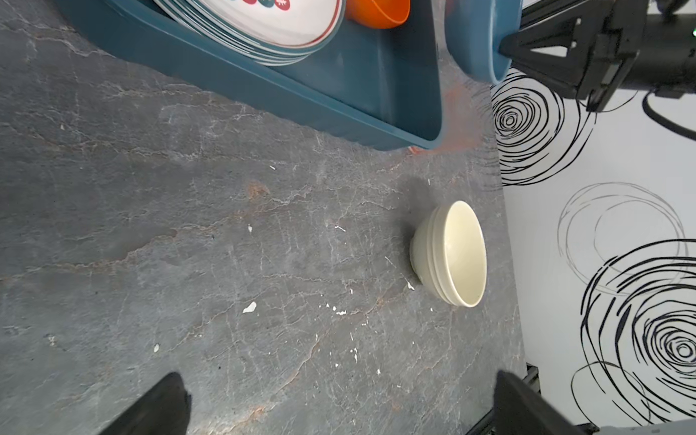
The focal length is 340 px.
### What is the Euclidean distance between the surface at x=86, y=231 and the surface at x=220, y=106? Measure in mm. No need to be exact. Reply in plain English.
The estimated distance from the surface at x=220, y=106 to the surface at x=86, y=231 is 118 mm.

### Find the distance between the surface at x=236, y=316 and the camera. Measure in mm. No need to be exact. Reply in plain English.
The surface at x=236, y=316 is at a depth of 240 mm.

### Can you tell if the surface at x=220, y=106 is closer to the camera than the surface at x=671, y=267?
Yes

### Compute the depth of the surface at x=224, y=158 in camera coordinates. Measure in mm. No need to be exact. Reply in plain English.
The distance from the camera to the surface at x=224, y=158 is 246 mm.

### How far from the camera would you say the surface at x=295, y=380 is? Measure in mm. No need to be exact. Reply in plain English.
Seen from the camera, the surface at x=295, y=380 lies at a depth of 273 mm.

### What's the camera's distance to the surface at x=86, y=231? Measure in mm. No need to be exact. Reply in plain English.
The surface at x=86, y=231 sits 180 mm from the camera.

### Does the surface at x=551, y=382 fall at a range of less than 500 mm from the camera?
No

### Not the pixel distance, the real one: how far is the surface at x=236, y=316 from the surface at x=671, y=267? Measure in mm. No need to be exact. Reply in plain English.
Measured in 3D, the distance from the surface at x=236, y=316 to the surface at x=671, y=267 is 746 mm.

